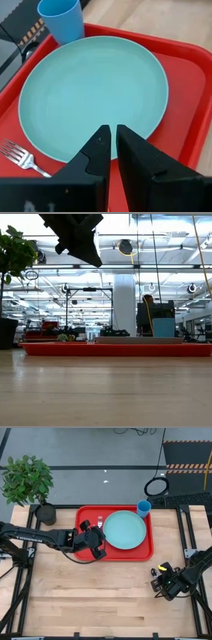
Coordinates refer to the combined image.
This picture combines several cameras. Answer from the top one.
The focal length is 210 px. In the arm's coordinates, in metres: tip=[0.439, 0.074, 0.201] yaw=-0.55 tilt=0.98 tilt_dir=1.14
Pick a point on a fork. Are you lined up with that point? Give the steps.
Fork: at (22, 158)
Spot straight below the gripper: (129, 200)
Gap right in the image ≈ -0.164 m
Gap up in the image ≈ 0.067 m
Image right, in the arm's axes = (cos(yaw), sin(yaw)) = (cos(-0.55), sin(-0.55)) = (0.853, -0.523)
Image up, in the arm's axes = (-sin(yaw), cos(yaw)) = (0.523, 0.853)
Move = gap right × image right + gap up × image up = -0.164 × (0.853, -0.523) + 0.067 × (0.523, 0.853) = (-0.105, 0.143) m
Target = tip + move = (0.439, 0.074) + (-0.105, 0.143) = (0.334, 0.217) m
Distance to move = √((-0.105)² + 0.143²) = 0.177 m
Lined up (within 0.02 m)? 0.177 ≥ 0.02, so no
